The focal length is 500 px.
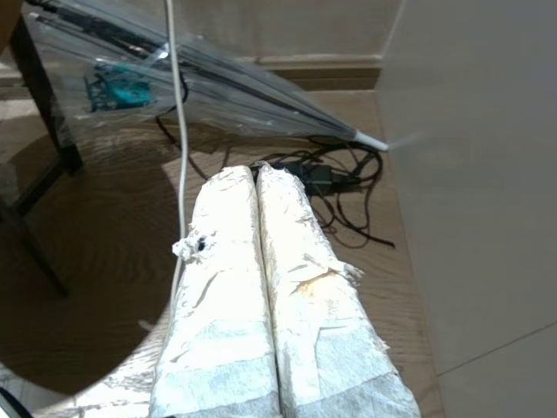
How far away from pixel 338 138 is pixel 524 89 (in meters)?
0.42

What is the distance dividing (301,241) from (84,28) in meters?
0.66

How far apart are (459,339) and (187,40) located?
53.4cm

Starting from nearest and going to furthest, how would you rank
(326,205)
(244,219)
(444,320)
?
(244,219)
(444,320)
(326,205)

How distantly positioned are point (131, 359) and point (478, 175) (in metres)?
0.52

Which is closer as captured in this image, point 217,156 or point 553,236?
point 553,236

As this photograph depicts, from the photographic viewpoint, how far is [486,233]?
0.53 m

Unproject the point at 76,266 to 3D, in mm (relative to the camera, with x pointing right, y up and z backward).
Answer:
(-323, -92, -757)

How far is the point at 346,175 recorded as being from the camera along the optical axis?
85.5 cm

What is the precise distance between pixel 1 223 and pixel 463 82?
69.6 centimetres

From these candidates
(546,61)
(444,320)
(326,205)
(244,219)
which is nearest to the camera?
(244,219)

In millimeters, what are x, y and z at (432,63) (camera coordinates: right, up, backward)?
(185, 179, -640)

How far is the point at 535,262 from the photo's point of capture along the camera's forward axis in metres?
0.44

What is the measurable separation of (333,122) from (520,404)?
18.87 inches

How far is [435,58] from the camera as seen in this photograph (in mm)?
628

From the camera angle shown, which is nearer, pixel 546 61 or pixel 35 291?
pixel 546 61

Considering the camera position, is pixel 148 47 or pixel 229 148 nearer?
pixel 148 47

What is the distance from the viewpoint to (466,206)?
1.873 feet

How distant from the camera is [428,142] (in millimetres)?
666

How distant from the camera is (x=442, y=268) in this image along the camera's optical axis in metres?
0.65

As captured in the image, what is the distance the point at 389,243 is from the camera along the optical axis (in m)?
0.81

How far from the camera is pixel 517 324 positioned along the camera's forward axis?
1.582ft

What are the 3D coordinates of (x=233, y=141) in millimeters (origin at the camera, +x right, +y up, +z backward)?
(-85, 123, -902)
